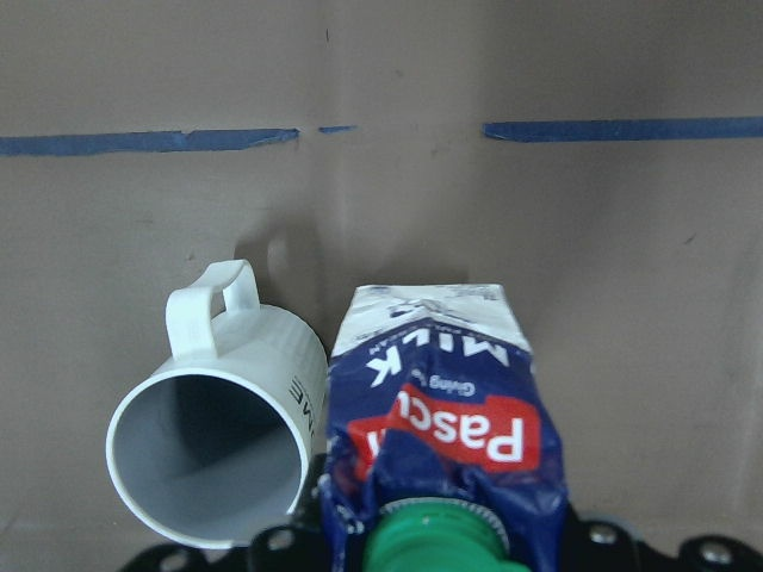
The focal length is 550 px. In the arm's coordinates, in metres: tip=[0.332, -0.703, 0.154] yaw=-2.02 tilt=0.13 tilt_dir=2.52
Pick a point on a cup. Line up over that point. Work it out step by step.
Cup: pixel (216, 447)
Going straight down, the gripper lands at: (412, 330)
Error right in the picture ~ -0.104 m
Error up in the picture ~ -0.052 m
Picture right, in the arm's axes = (cos(yaw), sin(yaw)) = (cos(-2.02), sin(-2.02)) = (-0.434, -0.901)
Picture up, in the arm's axes = (-sin(yaw), cos(yaw)) = (0.901, -0.434)
Move = error right * picture right + error up * picture up = -0.104 * (-0.434, -0.901) + (-0.052) * (0.901, -0.434) = (-0.002, 0.116) m
New position = tip + move = (0.332, -0.703) + (-0.002, 0.116) = (0.330, -0.587) m
Length of the move = sqrt((-0.002)**2 + 0.116**2) = 0.116 m
Lined up to begin with (within 0.02 m)? 0.116 >= 0.02, so no
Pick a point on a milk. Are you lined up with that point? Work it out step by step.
Milk: pixel (442, 428)
Going straight down, the gripper lands at: (412, 330)
Error right in the picture ~ 0.004 m
Error up in the picture ~ 0.027 m (as if seen from straight overhead; perspective puts the point's pixel below the landing spot)
Picture right, in the arm's axes = (cos(yaw), sin(yaw)) = (cos(-2.02), sin(-2.02)) = (-0.434, -0.901)
Picture up, in the arm's axes = (-sin(yaw), cos(yaw)) = (0.901, -0.434)
Move = error right * picture right + error up * picture up = 0.004 * (-0.434, -0.901) + 0.027 * (0.901, -0.434) = (0.023, -0.015) m
New position = tip + move = (0.332, -0.703) + (0.023, -0.015) = (0.355, -0.718) m
Length of the move = sqrt(0.023**2 + (-0.015)**2) = 0.027 m
Lined up (within 0.02 m)? 0.027 >= 0.02, so no
